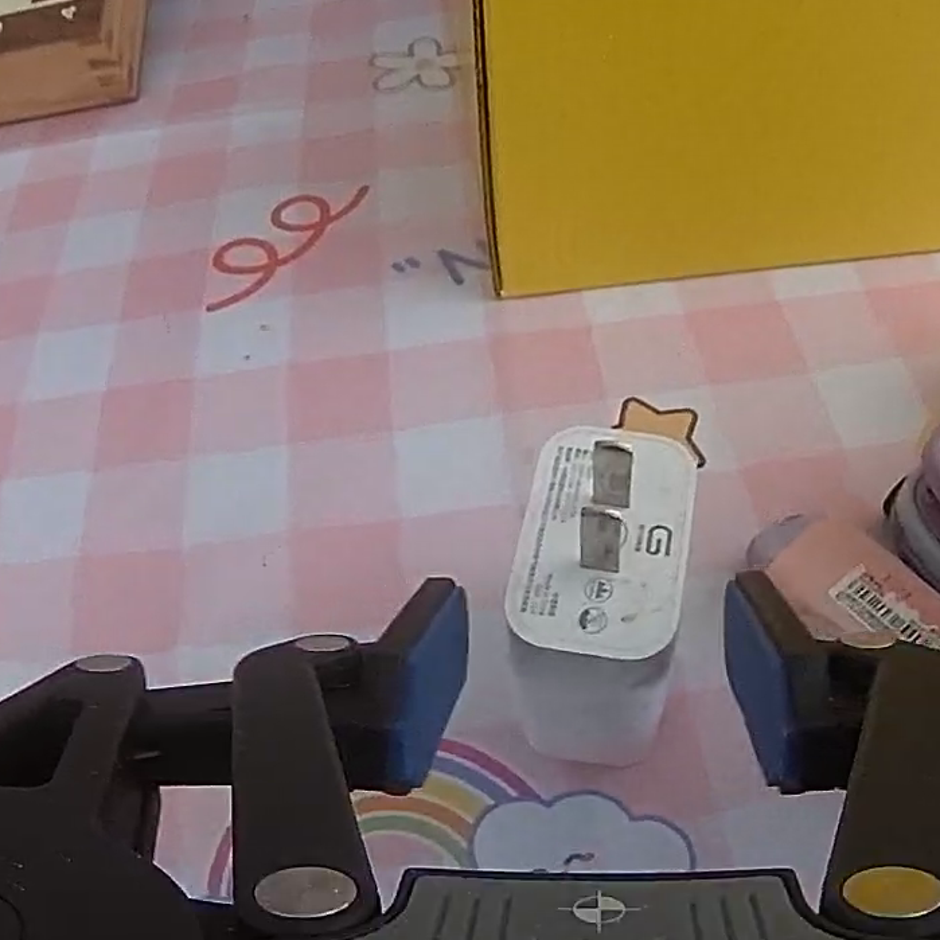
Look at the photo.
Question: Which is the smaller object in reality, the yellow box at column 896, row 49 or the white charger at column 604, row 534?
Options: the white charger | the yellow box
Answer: the white charger

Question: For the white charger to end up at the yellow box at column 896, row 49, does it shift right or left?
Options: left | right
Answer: right

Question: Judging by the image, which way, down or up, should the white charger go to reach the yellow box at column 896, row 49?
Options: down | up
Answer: up

